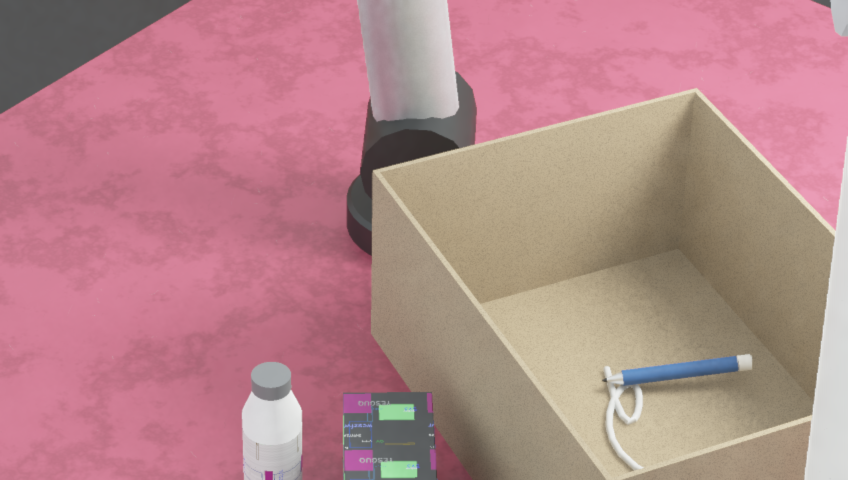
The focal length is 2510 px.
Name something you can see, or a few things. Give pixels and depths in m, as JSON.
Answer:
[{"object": "bottle", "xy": [272, 426], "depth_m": 1.886}]

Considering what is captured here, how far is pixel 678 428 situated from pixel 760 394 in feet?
0.273

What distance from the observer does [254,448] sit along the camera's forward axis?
1.902 metres

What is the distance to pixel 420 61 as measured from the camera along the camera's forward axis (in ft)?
6.857

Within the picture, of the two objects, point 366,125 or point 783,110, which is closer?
point 366,125

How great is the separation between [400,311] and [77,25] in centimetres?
171.3

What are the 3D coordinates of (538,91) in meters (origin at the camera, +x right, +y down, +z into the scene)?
(0.110, -0.143, 2.413)

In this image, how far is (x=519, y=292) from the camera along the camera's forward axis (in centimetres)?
216.1

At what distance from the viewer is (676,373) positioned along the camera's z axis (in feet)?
6.731

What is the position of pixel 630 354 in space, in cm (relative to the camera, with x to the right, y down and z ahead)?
(17.3, 9.6, 209.9)

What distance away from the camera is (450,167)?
2.043m

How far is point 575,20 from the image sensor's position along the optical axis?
251.5 cm

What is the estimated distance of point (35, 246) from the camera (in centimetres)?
220.4

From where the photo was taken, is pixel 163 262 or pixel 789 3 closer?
pixel 163 262

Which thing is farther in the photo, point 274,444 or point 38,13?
point 38,13

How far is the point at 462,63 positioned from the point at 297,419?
0.646 m

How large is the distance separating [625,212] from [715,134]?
11.4 cm

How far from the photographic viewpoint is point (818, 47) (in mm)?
2485
